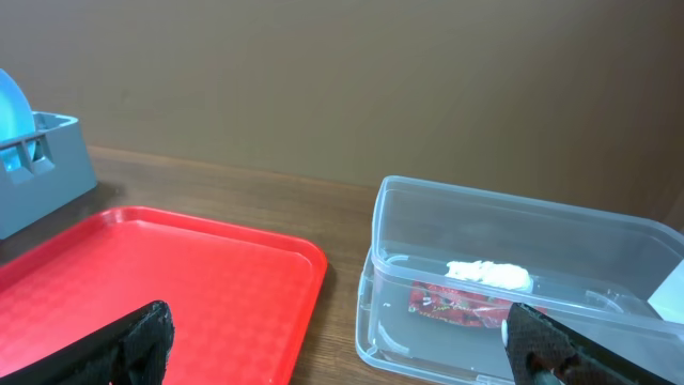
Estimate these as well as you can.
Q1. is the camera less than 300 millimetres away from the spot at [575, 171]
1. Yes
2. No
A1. 2

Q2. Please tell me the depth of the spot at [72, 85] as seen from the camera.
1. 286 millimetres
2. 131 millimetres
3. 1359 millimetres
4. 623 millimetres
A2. 4

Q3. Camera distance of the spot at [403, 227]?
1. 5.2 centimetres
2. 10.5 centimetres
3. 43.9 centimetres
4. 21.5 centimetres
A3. 3

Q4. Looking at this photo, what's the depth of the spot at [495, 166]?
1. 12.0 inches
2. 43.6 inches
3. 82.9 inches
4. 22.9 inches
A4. 4

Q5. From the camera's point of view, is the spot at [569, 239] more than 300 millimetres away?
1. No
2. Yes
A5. 2

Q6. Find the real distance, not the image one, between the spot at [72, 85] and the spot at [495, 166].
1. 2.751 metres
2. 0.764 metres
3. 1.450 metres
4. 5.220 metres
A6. 2

